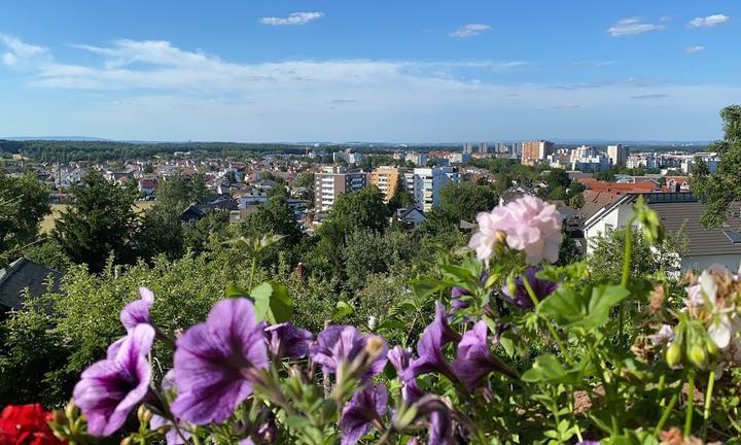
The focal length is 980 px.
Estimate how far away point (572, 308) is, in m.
0.80
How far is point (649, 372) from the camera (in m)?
0.81
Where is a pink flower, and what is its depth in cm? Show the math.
Pixel: (521, 230)
Edge pixels: (471, 237), (560, 228)
Size in pixels = √((560 - 471)² + (237 - 228)²) = 89 px
True size ≈ 7.4 cm
Distance from the camera = focal length × true size / size in pixels = 980 × 7.4 / 89 = 81.5 cm
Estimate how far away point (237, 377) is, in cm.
78.7
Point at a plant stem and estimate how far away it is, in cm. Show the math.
Pixel: (626, 272)
Edge pixels: (619, 340), (631, 217)
Size in pixels = √((631 - 619)² + (340 - 217)²) = 124 px
True size ≈ 10.1 cm
Distance from the camera = focal length × true size / size in pixels = 980 × 10.1 / 124 = 79.8 cm
